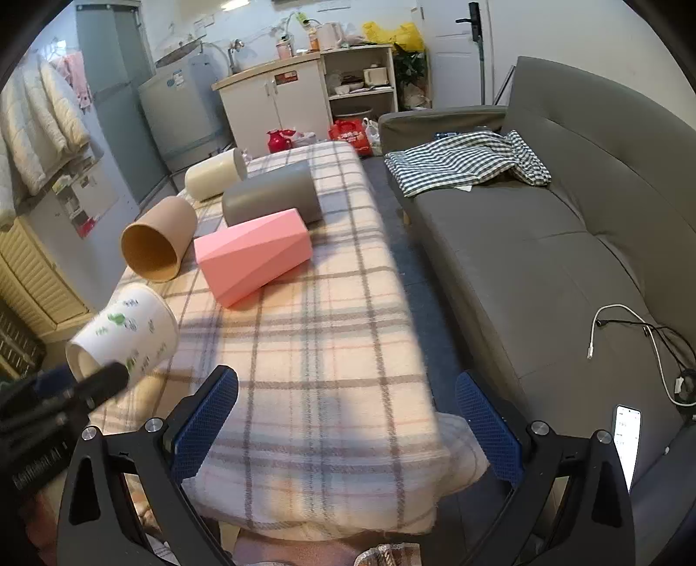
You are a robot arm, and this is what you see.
<question>Of the grey sofa near x=566, y=240 and point x=484, y=176, which one is farther from the camera?</question>
<answer>Point x=484, y=176.</answer>
<question>camera to point x=201, y=344 distance pls
Use cm.</question>
<answer>20.9 cm.</answer>
<question>I'd like the distance from the camera to point x=290, y=307. Use cm.</question>
<answer>22.1 cm.</answer>
<question>Calculate the distance from point x=426, y=396 to the grey sofa near x=566, y=240. Use cm.</question>
<answer>62.8 cm.</answer>
<question>Length of the straight line joining point x=560, y=322 and point x=290, y=307? Use cm.</question>
<answer>46.4 cm.</answer>
<question>Estimate the distance from the camera to point x=560, y=322. Use cm.</question>
<answer>37.2 cm.</answer>
<question>What's the range from the camera to point x=426, y=396? Use cm.</question>
<answer>15.6 cm.</answer>
